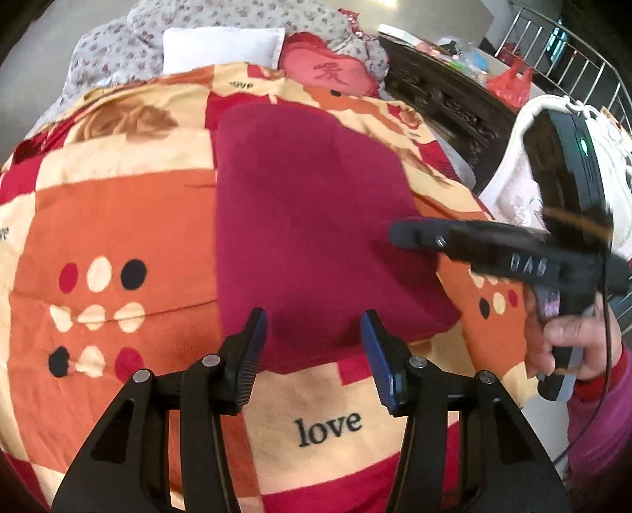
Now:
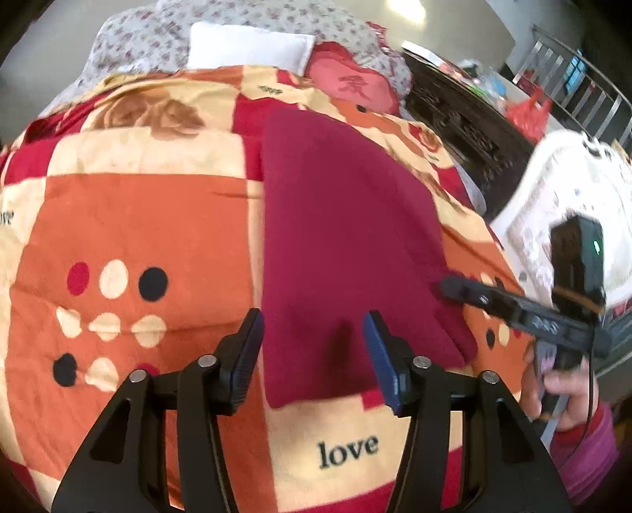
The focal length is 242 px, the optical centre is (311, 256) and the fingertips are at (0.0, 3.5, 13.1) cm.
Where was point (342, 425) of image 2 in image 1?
[319, 401]
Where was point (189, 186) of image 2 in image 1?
[163, 182]
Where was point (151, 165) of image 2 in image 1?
[128, 168]
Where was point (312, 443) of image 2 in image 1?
[288, 420]
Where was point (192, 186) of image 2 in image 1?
[166, 182]
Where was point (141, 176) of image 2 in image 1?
[119, 179]
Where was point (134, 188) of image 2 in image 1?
[114, 190]
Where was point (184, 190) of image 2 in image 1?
[158, 186]
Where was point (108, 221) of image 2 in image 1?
[92, 223]
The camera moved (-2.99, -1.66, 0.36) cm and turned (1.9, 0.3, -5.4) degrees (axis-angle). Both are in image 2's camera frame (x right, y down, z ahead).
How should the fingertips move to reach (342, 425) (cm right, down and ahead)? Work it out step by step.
In image 1: (319, 401)
Lens distortion: too large to triangulate
Depth by eye ≈ 15.7 cm
Right of the camera ≈ 2.4 cm
Down from the camera ≈ 13.4 cm
Offset = (right, down, depth) - fingertips = (2.4, 13.4, 15.7) - (0.0, 3.5, 13.1) = (2.4, 9.9, 2.6) cm
Between the fingers? no
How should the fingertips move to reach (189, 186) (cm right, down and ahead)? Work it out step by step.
In image 1: (163, 182)
Lens distortion: too large to triangulate
Depth by eye ≈ 21.1 cm
Right of the camera ≈ -12.2 cm
Down from the camera ≈ -7.0 cm
Offset = (right, down, depth) - fingertips = (-12.2, -7.0, 21.1) - (0.0, 3.5, 13.1) = (-12.2, -10.5, 8.0) cm
Between the fingers? no
